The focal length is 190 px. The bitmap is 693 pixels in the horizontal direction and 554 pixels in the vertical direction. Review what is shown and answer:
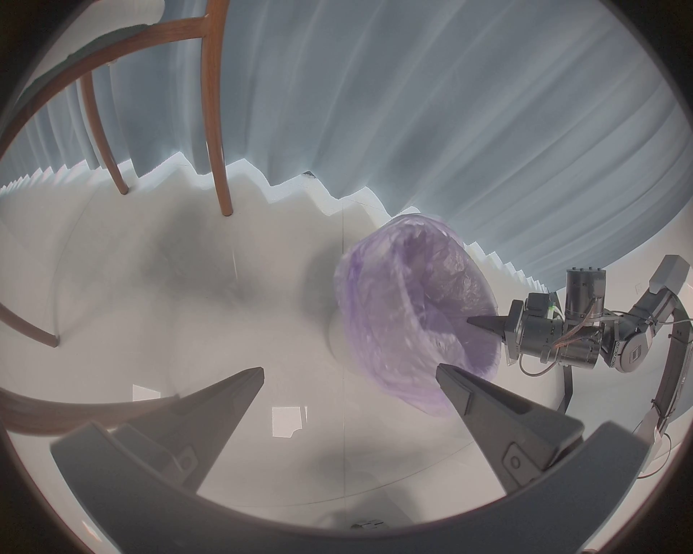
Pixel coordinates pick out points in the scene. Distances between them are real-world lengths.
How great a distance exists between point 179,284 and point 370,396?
1.528 ft

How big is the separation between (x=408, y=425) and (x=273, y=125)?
2.432ft

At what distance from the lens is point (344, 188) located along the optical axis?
0.473 m

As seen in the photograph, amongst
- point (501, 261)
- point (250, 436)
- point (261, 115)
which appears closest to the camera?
point (250, 436)

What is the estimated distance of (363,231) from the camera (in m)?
0.546

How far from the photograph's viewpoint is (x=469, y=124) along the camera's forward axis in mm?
294

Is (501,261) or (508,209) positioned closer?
(508,209)

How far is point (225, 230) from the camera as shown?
38.1 centimetres

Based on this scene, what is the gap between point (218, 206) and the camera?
393mm

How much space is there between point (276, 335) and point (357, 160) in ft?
1.380

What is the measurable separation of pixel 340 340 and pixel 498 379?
0.682m

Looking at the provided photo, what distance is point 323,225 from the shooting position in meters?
0.495

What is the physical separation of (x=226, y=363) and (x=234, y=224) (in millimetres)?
308

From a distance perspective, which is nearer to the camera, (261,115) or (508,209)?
(261,115)

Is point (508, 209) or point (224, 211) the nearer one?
point (224, 211)

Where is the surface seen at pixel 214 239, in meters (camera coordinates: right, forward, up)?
(-0.298, 0.362, 0.085)

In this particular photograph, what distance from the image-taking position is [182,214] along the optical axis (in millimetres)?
346

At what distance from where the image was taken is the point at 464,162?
453mm

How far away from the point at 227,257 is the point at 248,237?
0.070 metres

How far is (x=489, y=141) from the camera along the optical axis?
1.206 ft

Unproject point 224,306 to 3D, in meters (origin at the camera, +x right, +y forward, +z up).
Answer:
(-0.240, 0.325, -0.057)

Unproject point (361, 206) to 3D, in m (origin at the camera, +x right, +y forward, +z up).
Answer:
(0.048, 0.587, 0.232)

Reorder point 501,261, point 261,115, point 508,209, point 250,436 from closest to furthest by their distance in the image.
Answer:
1. point 250,436
2. point 261,115
3. point 508,209
4. point 501,261
